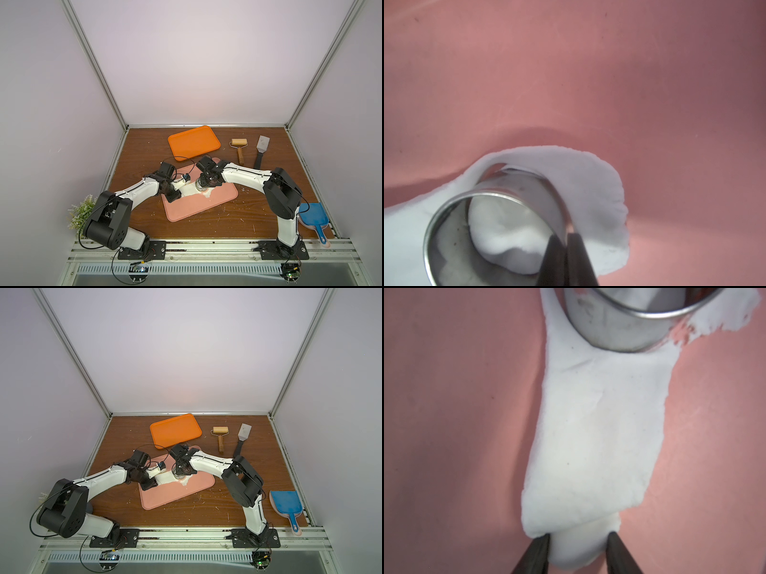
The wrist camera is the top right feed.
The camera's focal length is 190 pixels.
Query: Is the camera more than 6 centimetres away from the spot at x=732, y=27?
Result: yes
Query: Depth estimate for the spot at x=557, y=63, please. A rough figure will do. Write numbers in words.
Result: eleven centimetres
Query: Of the spot at x=442, y=29 and the spot at x=729, y=229, is the latter farther from the camera?
Result: yes
